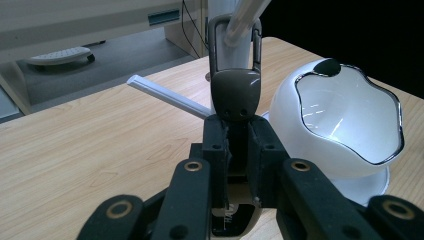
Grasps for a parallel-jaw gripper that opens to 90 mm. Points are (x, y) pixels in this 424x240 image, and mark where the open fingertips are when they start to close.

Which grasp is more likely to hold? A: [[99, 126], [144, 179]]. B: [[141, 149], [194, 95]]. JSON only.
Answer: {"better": "B", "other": "misses"}

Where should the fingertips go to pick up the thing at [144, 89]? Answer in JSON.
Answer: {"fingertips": [[109, 117], [235, 117]]}

